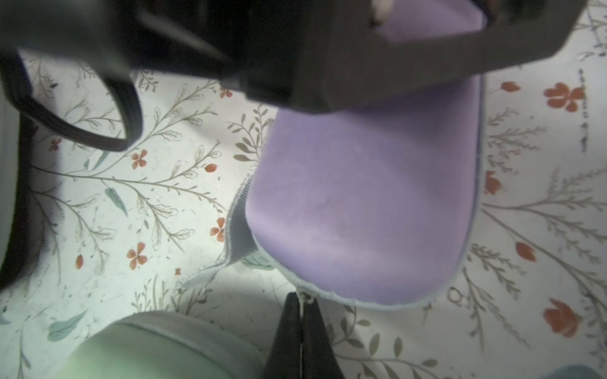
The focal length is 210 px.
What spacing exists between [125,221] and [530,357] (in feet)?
0.703

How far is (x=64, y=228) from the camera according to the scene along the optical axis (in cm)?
14.4

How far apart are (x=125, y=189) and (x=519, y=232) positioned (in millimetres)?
224

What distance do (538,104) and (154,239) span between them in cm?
22.6

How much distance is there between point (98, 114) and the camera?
0.172 metres

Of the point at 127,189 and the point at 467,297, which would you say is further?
the point at 127,189

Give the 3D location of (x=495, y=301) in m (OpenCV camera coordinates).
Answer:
(0.083, 0.046, 0.090)

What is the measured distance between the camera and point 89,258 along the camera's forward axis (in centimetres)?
13.3

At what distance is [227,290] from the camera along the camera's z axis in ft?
0.367

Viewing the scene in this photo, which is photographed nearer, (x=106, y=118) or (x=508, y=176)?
(x=508, y=176)

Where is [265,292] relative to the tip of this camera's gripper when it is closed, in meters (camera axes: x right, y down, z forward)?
(-0.019, 0.000, 0.013)

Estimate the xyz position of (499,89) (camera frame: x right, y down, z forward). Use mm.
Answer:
(110, -50, 117)

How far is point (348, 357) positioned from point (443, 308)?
0.046 metres

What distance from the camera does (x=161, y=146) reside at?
15.0 centimetres

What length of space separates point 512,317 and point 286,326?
3.70 inches

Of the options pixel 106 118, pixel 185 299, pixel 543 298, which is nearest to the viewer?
pixel 543 298

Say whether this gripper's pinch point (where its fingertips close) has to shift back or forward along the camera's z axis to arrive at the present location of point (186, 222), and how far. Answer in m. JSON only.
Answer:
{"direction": "forward", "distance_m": 0.033}

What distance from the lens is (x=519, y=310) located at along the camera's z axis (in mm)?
88

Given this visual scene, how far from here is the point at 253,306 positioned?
0.351 feet

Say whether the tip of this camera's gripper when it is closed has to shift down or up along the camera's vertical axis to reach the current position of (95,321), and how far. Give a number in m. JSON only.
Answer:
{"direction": "down", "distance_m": 0.021}

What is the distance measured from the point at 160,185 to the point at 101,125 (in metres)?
0.084

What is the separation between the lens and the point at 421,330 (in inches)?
3.61

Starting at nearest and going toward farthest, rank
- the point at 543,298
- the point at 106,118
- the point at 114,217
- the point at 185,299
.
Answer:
the point at 543,298 < the point at 185,299 < the point at 114,217 < the point at 106,118

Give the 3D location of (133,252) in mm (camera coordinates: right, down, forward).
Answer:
(-102, 38, 129)

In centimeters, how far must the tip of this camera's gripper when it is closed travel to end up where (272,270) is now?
2.4

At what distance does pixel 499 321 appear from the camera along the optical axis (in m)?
0.088

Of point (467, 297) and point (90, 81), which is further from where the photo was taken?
point (90, 81)
